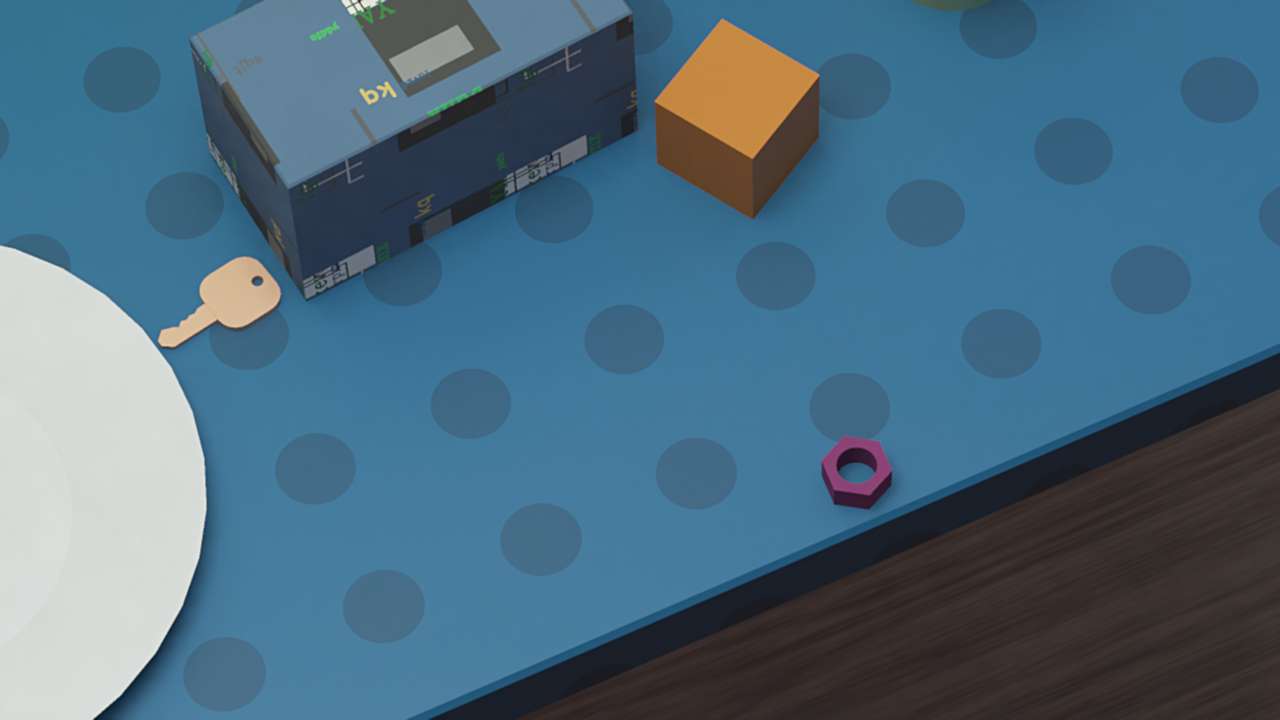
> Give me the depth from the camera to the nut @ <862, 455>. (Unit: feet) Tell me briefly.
About 5.3 ft from the camera.
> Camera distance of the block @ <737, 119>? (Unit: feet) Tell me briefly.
Approximately 5.4 ft.
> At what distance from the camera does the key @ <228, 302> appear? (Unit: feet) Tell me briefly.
Roughly 5.4 ft from the viewpoint.
